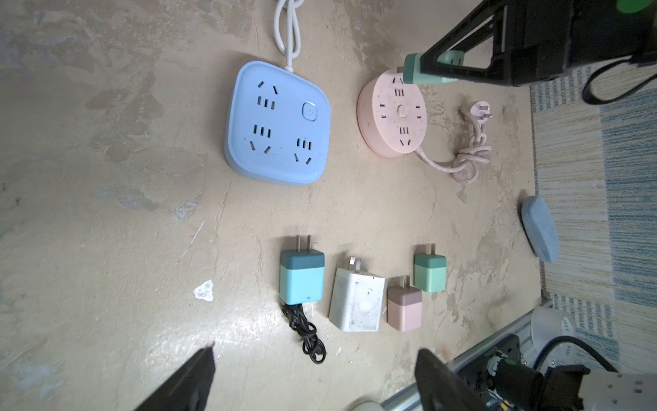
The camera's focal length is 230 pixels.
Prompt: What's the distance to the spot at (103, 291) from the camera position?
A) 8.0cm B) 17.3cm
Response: B)

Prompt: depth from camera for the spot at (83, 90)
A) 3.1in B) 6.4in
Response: B)

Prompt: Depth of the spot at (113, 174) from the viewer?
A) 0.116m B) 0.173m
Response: B)

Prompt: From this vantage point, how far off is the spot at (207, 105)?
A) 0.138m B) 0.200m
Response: B)

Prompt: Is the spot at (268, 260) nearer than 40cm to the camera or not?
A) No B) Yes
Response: B)

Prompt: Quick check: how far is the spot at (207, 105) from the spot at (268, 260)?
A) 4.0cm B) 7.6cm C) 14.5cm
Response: C)

